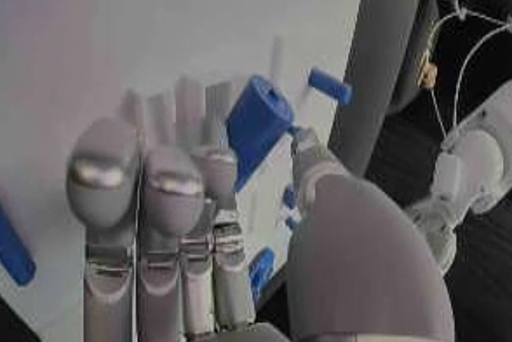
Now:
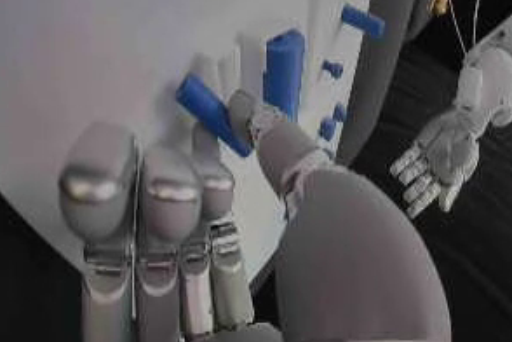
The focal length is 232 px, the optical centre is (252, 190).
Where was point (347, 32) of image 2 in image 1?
[318, 98]
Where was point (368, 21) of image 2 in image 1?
[340, 89]
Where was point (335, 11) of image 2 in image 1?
[303, 74]
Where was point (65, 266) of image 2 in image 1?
out of view
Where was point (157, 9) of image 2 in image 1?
[90, 55]
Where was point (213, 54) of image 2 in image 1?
[150, 107]
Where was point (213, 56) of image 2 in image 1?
[150, 109]
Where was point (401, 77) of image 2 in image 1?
[386, 149]
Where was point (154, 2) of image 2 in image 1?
[87, 47]
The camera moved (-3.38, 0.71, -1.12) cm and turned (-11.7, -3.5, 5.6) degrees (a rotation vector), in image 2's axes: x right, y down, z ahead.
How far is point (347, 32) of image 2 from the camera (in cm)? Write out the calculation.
Match in image 1: (318, 98)
Lens distortion: too large to triangulate
Estimated depth ≈ 25.0 cm
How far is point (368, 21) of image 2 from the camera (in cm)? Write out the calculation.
Match in image 1: (340, 89)
Lens distortion: too large to triangulate
Estimated depth ≈ 19.2 cm
